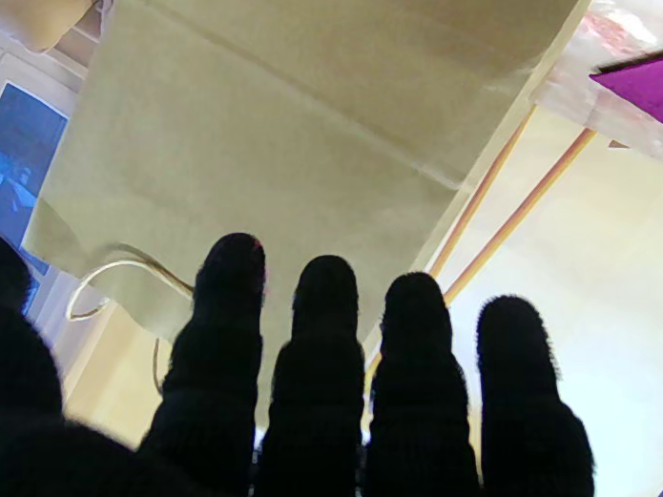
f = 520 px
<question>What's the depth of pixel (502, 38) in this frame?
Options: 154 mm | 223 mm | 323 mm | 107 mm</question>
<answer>223 mm</answer>
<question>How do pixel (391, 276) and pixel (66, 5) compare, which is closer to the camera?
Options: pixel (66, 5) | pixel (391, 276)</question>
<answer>pixel (391, 276)</answer>
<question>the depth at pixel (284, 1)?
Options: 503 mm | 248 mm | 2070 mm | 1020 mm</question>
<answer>248 mm</answer>
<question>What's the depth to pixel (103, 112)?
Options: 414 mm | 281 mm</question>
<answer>281 mm</answer>
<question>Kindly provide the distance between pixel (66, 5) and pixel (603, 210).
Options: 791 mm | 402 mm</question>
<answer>791 mm</answer>
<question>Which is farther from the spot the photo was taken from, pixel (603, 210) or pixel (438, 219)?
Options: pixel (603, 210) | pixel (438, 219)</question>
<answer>pixel (603, 210)</answer>
